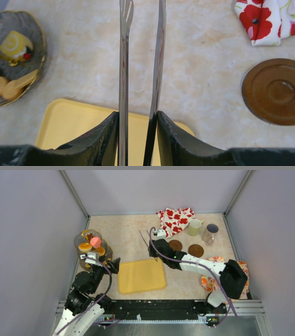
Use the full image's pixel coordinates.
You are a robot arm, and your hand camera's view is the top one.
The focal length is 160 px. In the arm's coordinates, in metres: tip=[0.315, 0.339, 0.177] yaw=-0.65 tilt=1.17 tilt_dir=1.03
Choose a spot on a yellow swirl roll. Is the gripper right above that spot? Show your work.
Yellow swirl roll: at (15, 44)
Where the gripper would land: (159, 127)
Gap right in the picture ≈ -0.309 m
Gap up in the picture ≈ 0.180 m
Picture right, in the arm's axes = (cos(yaw), sin(yaw)) = (cos(-0.65), sin(-0.65)) = (0.796, -0.605)
Picture up, in the arm's axes = (-sin(yaw), cos(yaw)) = (0.605, 0.796)
Move = gap right · picture right + gap up · picture up = -0.309 · (0.796, -0.605) + 0.180 · (0.605, 0.796) = (-0.137, 0.330) m
Goal = tip + move = (0.315, 0.339) + (-0.137, 0.330) = (0.178, 0.669) m
Length of the move = √((-0.137)² + 0.330²) = 0.357 m
Lined up (within 0.02 m)? 0.357 ≥ 0.02, so no
